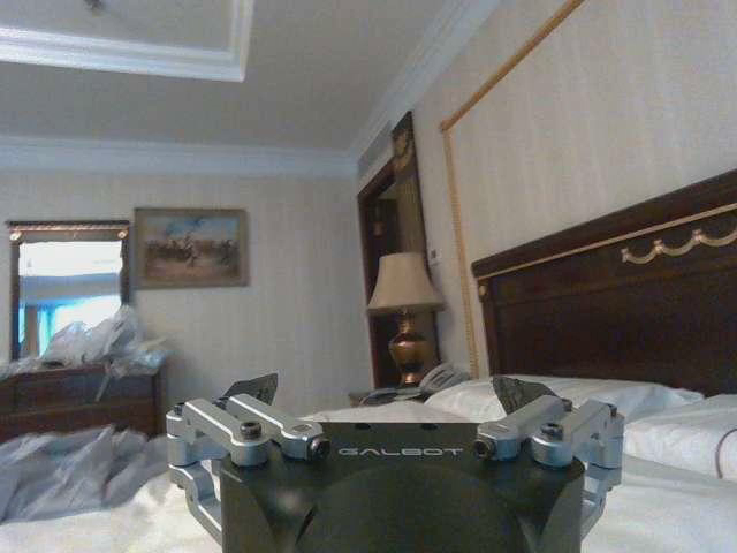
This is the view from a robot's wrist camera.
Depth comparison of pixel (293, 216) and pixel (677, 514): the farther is pixel (293, 216).
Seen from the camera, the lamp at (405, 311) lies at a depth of 244 cm.
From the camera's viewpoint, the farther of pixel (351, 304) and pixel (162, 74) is pixel (351, 304).
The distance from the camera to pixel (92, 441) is 105 cm.
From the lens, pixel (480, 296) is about 207 cm away.
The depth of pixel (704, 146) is 118 cm.
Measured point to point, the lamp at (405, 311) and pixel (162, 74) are 195 cm apart.
